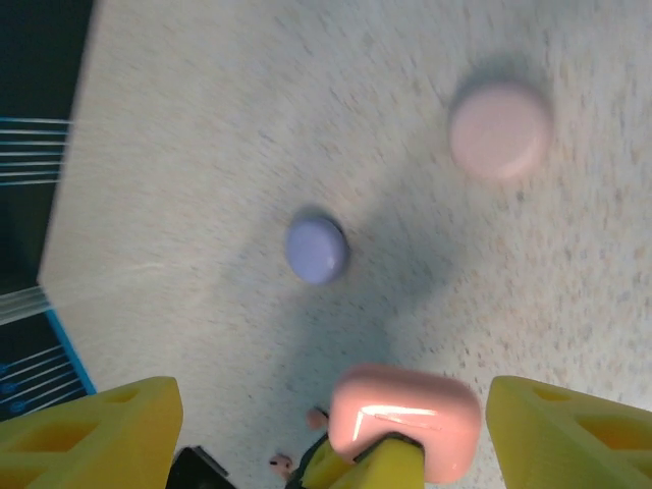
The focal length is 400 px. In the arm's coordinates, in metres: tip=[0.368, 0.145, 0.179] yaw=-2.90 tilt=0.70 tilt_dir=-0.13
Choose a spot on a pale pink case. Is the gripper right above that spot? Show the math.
Pale pink case: at (379, 399)
Spot straight below the gripper: (514, 257)
Gap right in the image: about -0.018 m
Gap up in the image: about -0.036 m
Image right, in the arm's axes = (cos(yaw), sin(yaw)) = (cos(-2.90), sin(-2.90)) = (-0.971, -0.239)
Image up, in the arm's axes = (-sin(yaw), cos(yaw)) = (0.239, -0.971)
Move = gap right * image right + gap up * image up = -0.018 * (-0.971, -0.239) + (-0.036) * (0.239, -0.971) = (0.009, 0.039) m
Target = tip + move = (0.368, 0.145) + (0.009, 0.039) = (0.377, 0.184) m
Length of the move = sqrt(0.009^2 + 0.039^2) = 0.040 m
Lined up (within 0.02 m)? 0.040 >= 0.02, so no
